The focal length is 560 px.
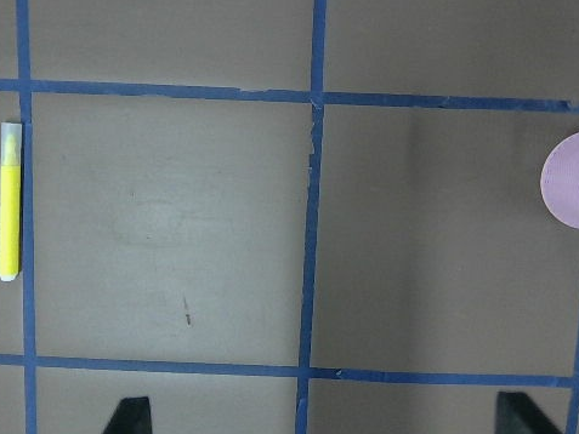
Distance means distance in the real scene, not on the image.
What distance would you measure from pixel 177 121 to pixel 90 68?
0.271 feet

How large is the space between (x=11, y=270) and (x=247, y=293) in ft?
0.653

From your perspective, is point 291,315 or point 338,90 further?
point 291,315

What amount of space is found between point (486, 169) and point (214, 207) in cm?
22.9

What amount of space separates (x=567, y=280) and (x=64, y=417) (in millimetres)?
456

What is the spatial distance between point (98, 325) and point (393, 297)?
257mm

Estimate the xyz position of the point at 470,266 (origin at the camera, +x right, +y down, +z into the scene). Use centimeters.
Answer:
(15.4, 4.2, 48.5)

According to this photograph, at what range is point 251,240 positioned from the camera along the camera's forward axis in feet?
1.570

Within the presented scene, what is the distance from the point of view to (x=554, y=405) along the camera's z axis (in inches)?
19.95

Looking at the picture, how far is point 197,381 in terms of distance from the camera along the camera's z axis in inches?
19.65

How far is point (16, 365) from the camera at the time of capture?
0.495 meters

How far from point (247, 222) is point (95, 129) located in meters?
0.148

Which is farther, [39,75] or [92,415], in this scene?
[92,415]

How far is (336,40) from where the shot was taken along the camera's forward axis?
0.453 m

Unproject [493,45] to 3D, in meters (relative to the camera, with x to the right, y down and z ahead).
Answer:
(0.164, -0.139, 0.455)

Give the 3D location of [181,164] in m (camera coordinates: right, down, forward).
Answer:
(-0.090, -0.044, 0.467)

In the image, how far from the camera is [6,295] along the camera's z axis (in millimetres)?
484

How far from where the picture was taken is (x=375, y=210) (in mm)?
476

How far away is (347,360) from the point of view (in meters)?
0.497

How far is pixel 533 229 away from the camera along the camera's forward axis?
1.575 feet

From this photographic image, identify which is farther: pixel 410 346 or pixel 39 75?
pixel 410 346
